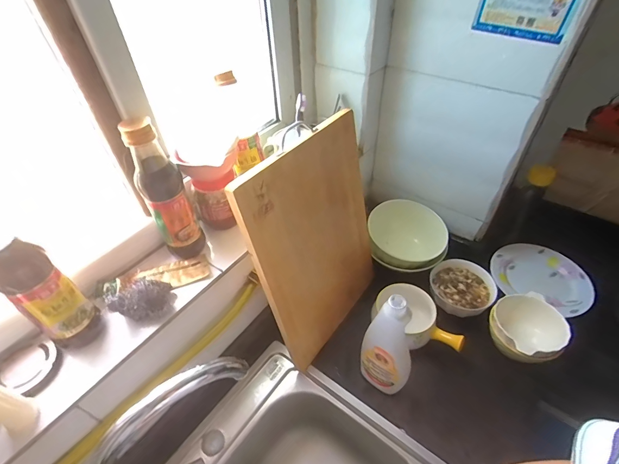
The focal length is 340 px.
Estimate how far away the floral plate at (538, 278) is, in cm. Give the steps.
Endpoints: (490, 258), (595, 298)
Physical size ≈ 28.2 cm
Size in the image = √((595 - 490)² + (298 - 258)²) = 112 px
Depth = focal length × physical size / size in the image = 340 × 28.2 / 112 = 85.6 cm
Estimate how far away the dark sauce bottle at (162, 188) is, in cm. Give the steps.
Endpoints: (125, 120), (197, 256)
Physical size ≈ 23.7 cm
Size in the image = √((197 - 125)² + (256 - 120)²) = 154 px
Depth = focal length × physical size / size in the image = 340 × 23.7 / 154 = 52.3 cm
